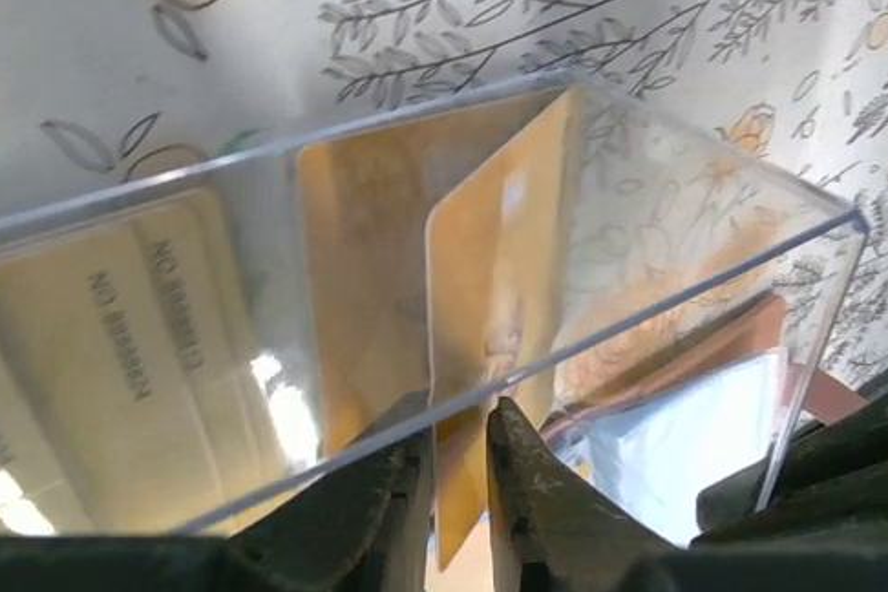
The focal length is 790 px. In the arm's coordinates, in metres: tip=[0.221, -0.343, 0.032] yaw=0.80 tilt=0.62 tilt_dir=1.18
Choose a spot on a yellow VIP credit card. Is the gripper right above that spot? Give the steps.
Yellow VIP credit card: at (68, 298)
Where the gripper would land: (456, 410)
Offset right in the picture ≈ -0.055 m
Offset up in the picture ≈ 0.038 m
Picture right, in the arm's axes = (cos(yaw), sin(yaw)) = (cos(0.80), sin(0.80)) = (0.697, 0.717)
Picture up, in the arm's axes = (-sin(yaw), cos(yaw)) = (-0.717, 0.697)
Move = offset right × picture right + offset up × picture up = -0.055 × (0.697, 0.717) + 0.038 × (-0.717, 0.697) = (-0.066, -0.013) m
New position = tip + move = (0.221, -0.343) + (-0.066, -0.013) = (0.155, -0.356) m
Distance to move = √((-0.066)² + (-0.013)²) = 0.067 m
Lined up (within 0.02 m)? 0.067 ≥ 0.02, so no
